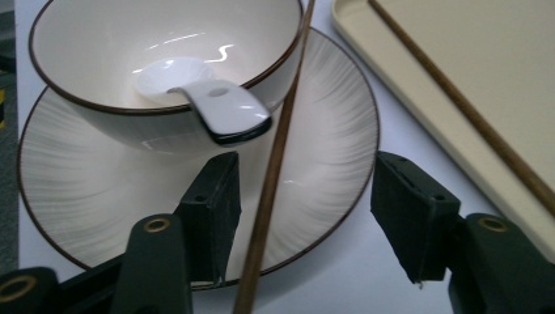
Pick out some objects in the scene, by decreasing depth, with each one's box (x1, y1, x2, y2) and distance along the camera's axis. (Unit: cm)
- beige tray: [332, 0, 555, 262]; 21.7 cm
- brown wooden chopstick: [368, 0, 555, 217]; 17.2 cm
- brown wooden chopstick: [233, 0, 314, 314]; 14.5 cm
- white plate: [20, 30, 378, 281]; 14.3 cm
- white bowl: [30, 0, 302, 152]; 13.6 cm
- white spoon: [135, 58, 272, 145]; 7.5 cm

